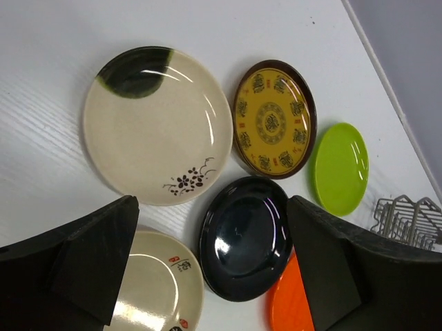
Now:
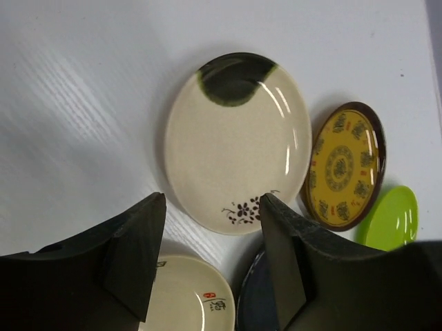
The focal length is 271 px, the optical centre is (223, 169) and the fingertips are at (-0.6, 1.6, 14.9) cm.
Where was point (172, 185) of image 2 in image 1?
[105, 177]
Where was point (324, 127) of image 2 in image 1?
[240, 91]
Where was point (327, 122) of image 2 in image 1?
[242, 85]
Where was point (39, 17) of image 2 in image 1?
out of view
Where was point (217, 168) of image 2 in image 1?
[147, 152]
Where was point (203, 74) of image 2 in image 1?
[103, 77]
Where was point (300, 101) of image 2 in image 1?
[206, 75]
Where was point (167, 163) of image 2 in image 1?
[95, 160]
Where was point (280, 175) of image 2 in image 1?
[210, 143]
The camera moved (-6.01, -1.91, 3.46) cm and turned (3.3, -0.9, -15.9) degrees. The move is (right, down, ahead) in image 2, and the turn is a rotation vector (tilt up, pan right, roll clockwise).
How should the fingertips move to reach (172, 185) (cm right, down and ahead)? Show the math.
Match in image 1: (105, 177)
Lens distortion: small
Without the rotation = (105, 177) rotated by (-3.3, 0.9, 15.9) degrees = (110, 160)
Shift in x = 110 − 172 = -62 px
Pixels from centre = 110 − 223 = -113 px
Depth = (focal length × move right − pixels from centre × move ahead) ÷ shift = (271 × (-6.01) − (-113) × 3.46) ÷ (-62) = (-1628.71 − (-390.98)) ÷ (-62) = -1237.73 ÷ (-62) = 20.0 cm
Right of the camera = (x − centre x) × depth ÷ focal length = (172 − 223) × 20.0 ÷ 271 = -3.8 cm
Down from the camera = (y − centre y) × depth ÷ focal length = (185 − 169) × 20.0 ÷ 271 = 1.2 cm
Offset = (right, down, depth) − fingertips = (-3.8, 1.2, 20.0) − (-0.6, 1.6, 14.9) = (-3.2, -0.4, 5.1) cm
Between the fingers? no
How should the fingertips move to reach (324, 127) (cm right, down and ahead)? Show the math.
Match in image 1: (240, 91)
Lens distortion: small
Without the rotation = (240, 91) rotated by (-3.3, 0.9, 15.9) degrees = (262, 115)
Shift in x = 262 − 324 = -62 px
Pixels from centre = 262 − 223 = 39 px
Depth = (focal length × move right − pixels from centre × move ahead) ÷ shift = (271 × (-6.01) − 39 × 3.46) ÷ (-62) = (-1628.71 − 134.94) ÷ (-62) = -1763.65 ÷ (-62) = 28.4 cm
Right of the camera = (x − centre x) × depth ÷ focal length = (324 − 223) × 28.4 ÷ 271 = 10.6 cm
Down from the camera = (y − centre y) × depth ÷ focal length = (127 − 169) × 28.4 ÷ 271 = -4.4 cm
Offset = (right, down, depth) − fingertips = (10.6, -4.4, 28.4) − (-0.6, 1.6, 14.9) = (11.2, -6.0, 13.5) cm
Between the fingers? no
